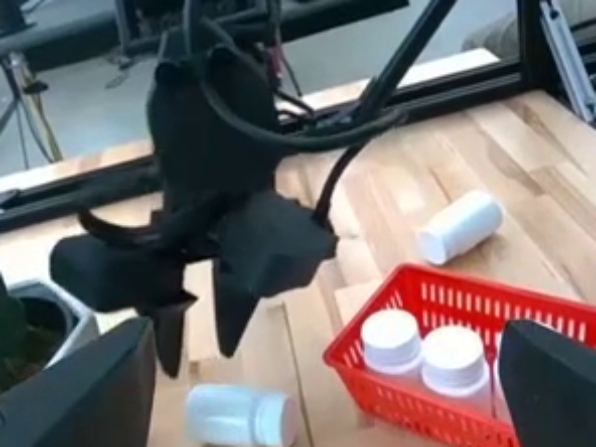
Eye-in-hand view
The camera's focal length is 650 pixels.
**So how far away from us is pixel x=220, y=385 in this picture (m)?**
0.420 meters.

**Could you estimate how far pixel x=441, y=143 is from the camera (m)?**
0.647 meters.

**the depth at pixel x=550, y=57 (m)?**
0.700 meters.

